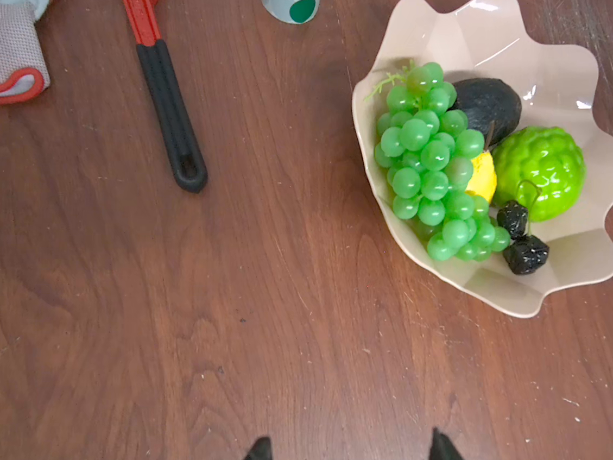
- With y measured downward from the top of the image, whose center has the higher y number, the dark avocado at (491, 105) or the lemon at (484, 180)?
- the lemon
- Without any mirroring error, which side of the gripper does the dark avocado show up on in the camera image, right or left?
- right
